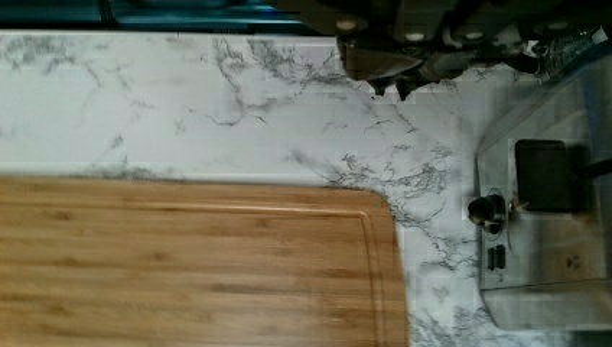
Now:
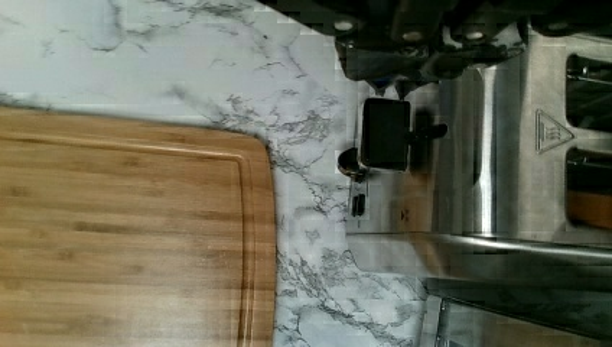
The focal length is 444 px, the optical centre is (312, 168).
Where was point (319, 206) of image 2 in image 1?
[445, 261]
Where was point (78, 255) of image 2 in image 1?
[217, 317]
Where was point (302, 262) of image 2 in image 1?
[433, 322]
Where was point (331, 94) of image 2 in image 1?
[443, 146]
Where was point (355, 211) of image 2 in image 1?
[494, 264]
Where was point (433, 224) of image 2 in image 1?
[607, 270]
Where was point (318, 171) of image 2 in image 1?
[439, 224]
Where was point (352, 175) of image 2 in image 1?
[486, 225]
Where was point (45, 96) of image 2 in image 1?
[180, 168]
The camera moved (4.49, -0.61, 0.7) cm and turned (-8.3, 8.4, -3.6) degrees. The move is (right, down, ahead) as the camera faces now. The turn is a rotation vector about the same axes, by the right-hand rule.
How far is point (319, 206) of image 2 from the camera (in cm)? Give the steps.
Same point in image 1: (445, 261)
Lens distortion: small
Corrected for the turn = (445, 261) rotated by (8.3, -8.4, 3.6) degrees = (371, 199)
Parallax in x = 371 - 319 = 52 px
Pixels from centre = 371 - 312 = 59 px
Depth = (focal length * move right - pixels from centre * move ahead) / parallax = (444 * 4.49 - 59 * 0.7) / 52 = (1993.56 - 41.3) / 52 = 1952.26 / 52 = 37.5 cm
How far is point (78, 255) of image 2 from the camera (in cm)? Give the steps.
Same point in image 1: (217, 317)
Lens distortion: small
Corrected for the turn = (217, 317) rotated by (8.3, -8.4, 3.6) degrees = (144, 245)
Parallax in x = 144 - 78 = 66 px
Pixels from centre = 144 - 312 = -168 px
Depth = (focal length * move right - pixels from centre * move ahead) / parallax = (444 * 4.49 - (-168) * 0.7) / 66 = (1993.56 - (-117.6)) / 66 = 2111.16 / 66 = 32.0 cm
